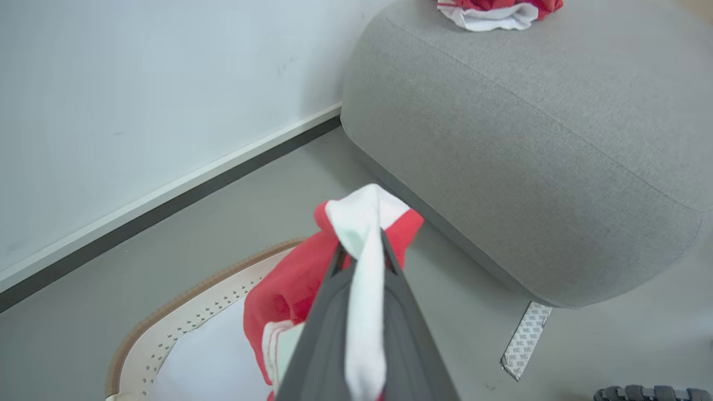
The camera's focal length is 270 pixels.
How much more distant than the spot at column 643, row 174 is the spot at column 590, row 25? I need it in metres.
Around 0.102 m.
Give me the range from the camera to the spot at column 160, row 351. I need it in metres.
Around 0.328 m.
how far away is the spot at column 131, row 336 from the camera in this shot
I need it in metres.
Around 0.291 m.
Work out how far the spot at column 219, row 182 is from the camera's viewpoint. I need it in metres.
Around 0.573 m.
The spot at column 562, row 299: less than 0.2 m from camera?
No.
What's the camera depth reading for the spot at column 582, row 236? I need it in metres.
Around 0.333 m.
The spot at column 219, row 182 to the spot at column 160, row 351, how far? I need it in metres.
Around 0.344 m.
